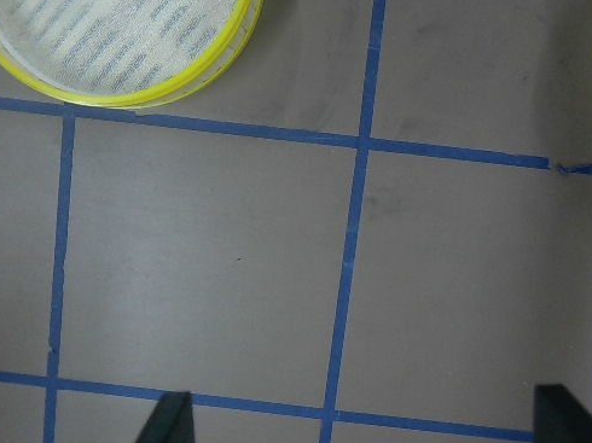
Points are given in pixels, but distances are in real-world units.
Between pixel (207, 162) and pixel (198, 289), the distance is 108 mm.
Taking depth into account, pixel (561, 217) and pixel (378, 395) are 216 mm apart.
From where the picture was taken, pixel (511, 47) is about 432 mm away.
